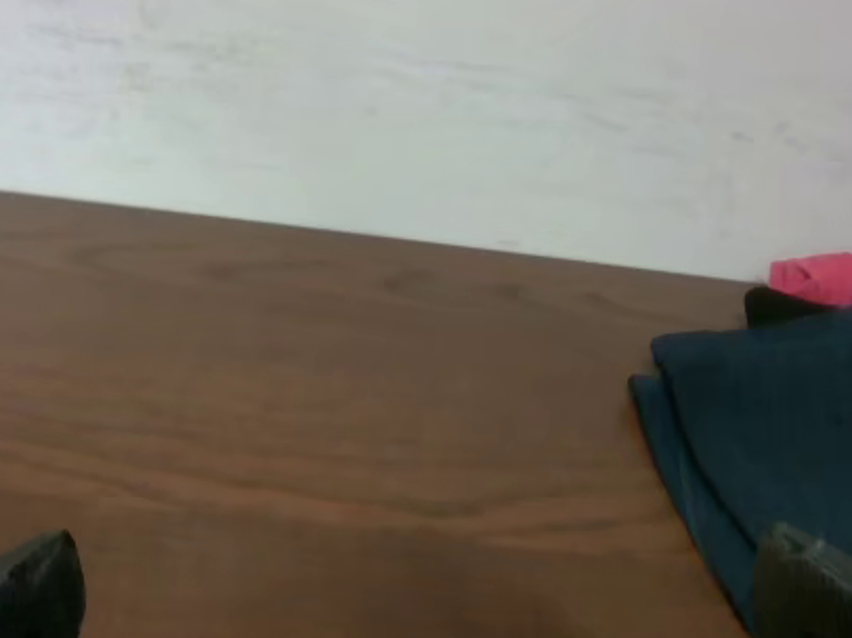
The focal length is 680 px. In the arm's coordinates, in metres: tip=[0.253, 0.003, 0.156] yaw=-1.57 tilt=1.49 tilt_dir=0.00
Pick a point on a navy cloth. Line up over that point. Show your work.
Navy cloth: at (844, 429)
Spot straight below the gripper: below the picture
Offset right in the picture ≈ 0.253 m
Offset up in the picture ≈ 0.243 m
Picture right, in the arm's axes = (cos(yaw), sin(yaw)) = (cos(-1.57), sin(-1.57)) = (0.001, -1.000)
Picture up, in the arm's axes = (-sin(yaw), cos(yaw)) = (1.000, 0.001)
Move = offset right × picture right + offset up × picture up = 0.253 × (0.001, -1.000) + 0.243 × (1.000, 0.001) = (0.243, -0.253) m
New position = tip + move = (0.253, 0.003) + (0.243, -0.253) = (0.496, -0.250) m
Distance to move = √(0.243² + (-0.253)²) = 0.351 m
Lined up before moving (within 0.02 m)? 0.351 ≥ 0.02, so no
